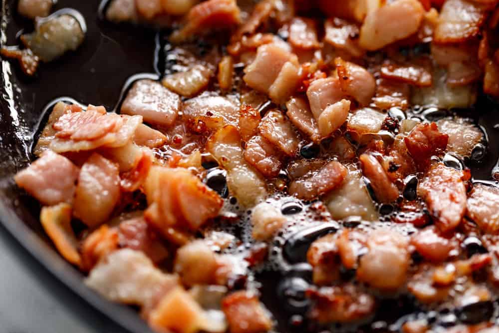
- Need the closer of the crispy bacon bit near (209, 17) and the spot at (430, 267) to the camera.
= spot at (430, 267)
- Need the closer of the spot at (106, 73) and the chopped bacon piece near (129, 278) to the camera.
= chopped bacon piece near (129, 278)
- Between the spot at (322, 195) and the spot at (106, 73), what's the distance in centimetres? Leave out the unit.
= 8.0
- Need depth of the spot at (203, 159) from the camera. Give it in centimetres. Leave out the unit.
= 27.2
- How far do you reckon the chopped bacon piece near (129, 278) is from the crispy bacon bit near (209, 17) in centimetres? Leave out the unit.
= 9.9
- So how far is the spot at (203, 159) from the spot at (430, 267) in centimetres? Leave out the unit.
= 7.1
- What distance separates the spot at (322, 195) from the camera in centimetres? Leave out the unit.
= 26.5
